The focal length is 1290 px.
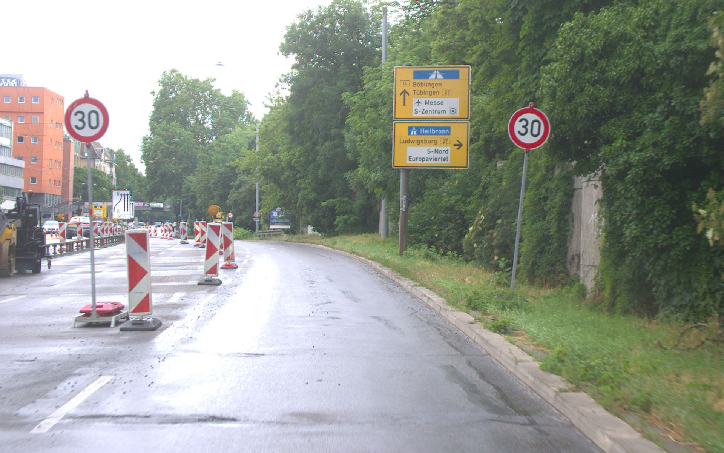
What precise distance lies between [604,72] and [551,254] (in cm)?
950

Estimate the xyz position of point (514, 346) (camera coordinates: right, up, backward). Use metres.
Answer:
(1.63, -1.30, -13.56)

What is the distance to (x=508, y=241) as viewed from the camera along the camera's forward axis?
33834mm

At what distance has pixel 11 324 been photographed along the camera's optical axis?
17.2m

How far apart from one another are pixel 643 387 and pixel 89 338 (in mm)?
8275

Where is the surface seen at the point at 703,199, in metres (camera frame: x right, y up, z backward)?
(4.50, 0.30, -16.91)

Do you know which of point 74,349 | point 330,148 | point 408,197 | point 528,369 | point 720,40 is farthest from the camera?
point 330,148

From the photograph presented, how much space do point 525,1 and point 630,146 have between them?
42.2ft

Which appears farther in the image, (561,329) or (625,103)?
(625,103)

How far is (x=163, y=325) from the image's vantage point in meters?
16.4

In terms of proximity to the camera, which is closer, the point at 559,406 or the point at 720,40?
the point at 559,406

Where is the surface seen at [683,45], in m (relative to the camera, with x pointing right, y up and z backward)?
(4.04, 2.17, -16.10)

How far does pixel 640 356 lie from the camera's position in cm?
1237

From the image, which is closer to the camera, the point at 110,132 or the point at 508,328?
the point at 508,328

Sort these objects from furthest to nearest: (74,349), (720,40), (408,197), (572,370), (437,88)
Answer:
(408,197)
(437,88)
(720,40)
(74,349)
(572,370)

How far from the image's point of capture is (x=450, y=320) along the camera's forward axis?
704 inches

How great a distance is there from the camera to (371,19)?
6854cm

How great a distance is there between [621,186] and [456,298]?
313cm

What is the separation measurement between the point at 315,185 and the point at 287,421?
226 ft

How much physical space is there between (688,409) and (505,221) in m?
26.1

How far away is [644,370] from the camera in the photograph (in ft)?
37.5

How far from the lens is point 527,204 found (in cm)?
3453

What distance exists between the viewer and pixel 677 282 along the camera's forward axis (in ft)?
57.8
